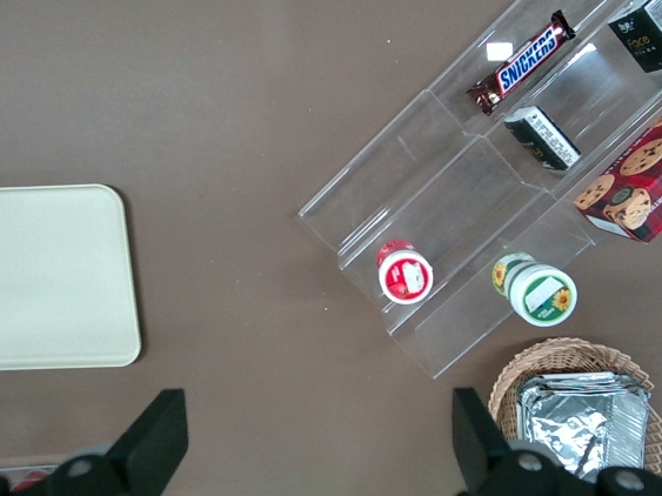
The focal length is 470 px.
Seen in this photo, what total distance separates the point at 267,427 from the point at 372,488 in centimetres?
17.8

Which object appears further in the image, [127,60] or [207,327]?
[207,327]

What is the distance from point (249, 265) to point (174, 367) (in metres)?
0.19

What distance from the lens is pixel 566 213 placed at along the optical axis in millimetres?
552

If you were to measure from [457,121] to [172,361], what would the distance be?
510mm

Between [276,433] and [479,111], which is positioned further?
[276,433]

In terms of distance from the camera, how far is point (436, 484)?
2.268 ft

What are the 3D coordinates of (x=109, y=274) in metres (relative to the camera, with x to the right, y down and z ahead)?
(-0.301, 0.036, 0.655)

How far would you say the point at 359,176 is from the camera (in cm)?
60.2

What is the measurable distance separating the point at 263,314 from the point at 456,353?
0.27 m

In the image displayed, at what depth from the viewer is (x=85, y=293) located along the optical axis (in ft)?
2.18

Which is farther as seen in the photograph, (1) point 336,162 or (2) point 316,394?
(2) point 316,394

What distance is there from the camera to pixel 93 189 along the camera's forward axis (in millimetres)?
630

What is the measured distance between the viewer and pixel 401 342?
0.64 meters

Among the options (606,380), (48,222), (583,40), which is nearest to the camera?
(583,40)

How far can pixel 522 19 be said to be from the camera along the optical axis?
546mm

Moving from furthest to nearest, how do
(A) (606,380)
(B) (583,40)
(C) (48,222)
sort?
1. (C) (48,222)
2. (A) (606,380)
3. (B) (583,40)

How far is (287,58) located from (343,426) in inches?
20.01

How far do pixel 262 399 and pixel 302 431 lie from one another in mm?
75

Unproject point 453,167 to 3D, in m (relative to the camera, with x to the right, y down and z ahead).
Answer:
(0.157, -0.104, 0.589)

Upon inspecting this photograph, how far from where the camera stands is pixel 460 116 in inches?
22.73

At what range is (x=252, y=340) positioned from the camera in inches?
26.11

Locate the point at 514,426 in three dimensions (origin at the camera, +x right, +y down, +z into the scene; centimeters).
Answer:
(24.5, 23.8, 62.4)
